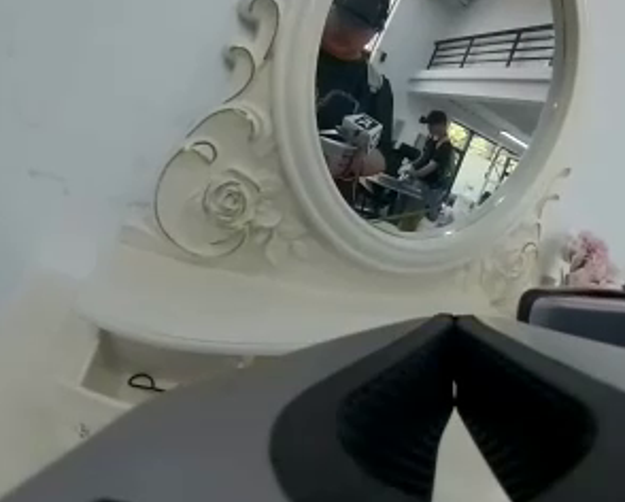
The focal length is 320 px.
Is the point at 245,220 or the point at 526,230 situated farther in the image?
the point at 526,230

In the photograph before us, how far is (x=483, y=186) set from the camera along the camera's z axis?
0.507 m

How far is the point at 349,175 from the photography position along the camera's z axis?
1.448ft

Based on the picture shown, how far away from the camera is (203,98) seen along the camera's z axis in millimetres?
380

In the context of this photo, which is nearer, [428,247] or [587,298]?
[587,298]

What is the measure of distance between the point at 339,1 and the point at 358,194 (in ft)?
0.859

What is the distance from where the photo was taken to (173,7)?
1.083 ft

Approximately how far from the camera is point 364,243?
0.449m

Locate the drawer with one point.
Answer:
[126,362]

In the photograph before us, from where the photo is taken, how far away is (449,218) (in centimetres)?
51.4

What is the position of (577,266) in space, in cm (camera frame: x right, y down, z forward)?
(51.2, 6.3, 50.8)

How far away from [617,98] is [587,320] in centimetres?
71.6

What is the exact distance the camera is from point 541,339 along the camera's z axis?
7.9cm

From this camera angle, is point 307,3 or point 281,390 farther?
point 307,3

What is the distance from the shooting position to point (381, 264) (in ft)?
1.547

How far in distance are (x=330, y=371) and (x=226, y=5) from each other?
41.9cm

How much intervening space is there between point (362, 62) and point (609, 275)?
0.622 m

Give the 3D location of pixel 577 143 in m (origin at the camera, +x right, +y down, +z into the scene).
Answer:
(0.504, -0.191, 0.454)
